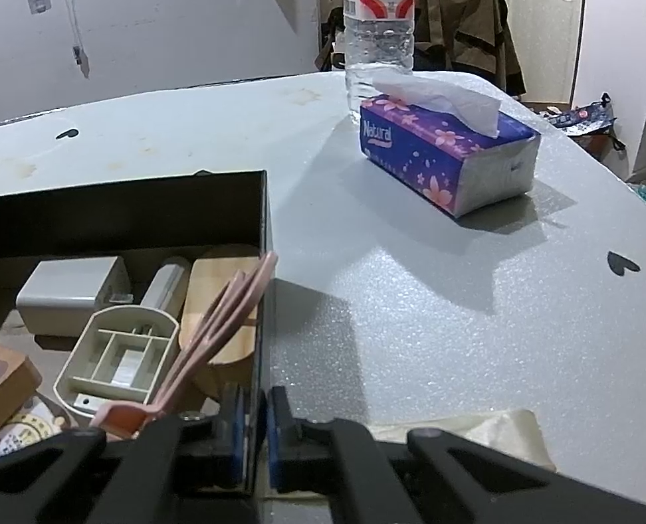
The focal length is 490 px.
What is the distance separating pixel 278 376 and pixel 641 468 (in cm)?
18.0

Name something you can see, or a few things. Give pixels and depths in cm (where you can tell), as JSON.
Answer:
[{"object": "light wooden board", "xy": [202, 287]}, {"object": "purple flowered tissue pack", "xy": [448, 152], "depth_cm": 31.3}, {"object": "black open-topped cardboard box", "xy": [116, 212], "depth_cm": 25.3}, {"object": "white rectangular block", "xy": [68, 295], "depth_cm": 22.9}, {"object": "white divided plastic tray", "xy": [116, 352], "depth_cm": 21.2}]

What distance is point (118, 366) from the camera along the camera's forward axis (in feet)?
0.682

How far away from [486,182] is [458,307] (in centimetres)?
10.5

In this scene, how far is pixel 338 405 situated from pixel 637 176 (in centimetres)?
168.7

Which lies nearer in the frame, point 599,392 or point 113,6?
point 599,392

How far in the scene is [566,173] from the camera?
399mm

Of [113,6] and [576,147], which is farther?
[113,6]

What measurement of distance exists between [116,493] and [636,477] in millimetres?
215

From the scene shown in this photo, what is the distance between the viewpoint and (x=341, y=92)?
54.9 centimetres

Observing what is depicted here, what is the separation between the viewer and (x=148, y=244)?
0.266 m

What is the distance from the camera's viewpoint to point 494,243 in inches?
12.36

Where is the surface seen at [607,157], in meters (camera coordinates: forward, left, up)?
(1.553, -1.040, 0.375)

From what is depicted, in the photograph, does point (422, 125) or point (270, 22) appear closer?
point (422, 125)

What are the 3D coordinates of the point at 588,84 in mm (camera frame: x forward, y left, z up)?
(1579, -1011, 659)

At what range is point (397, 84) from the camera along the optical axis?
1.164 feet

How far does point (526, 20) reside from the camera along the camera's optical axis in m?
1.863

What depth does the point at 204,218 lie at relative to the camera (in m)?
0.259
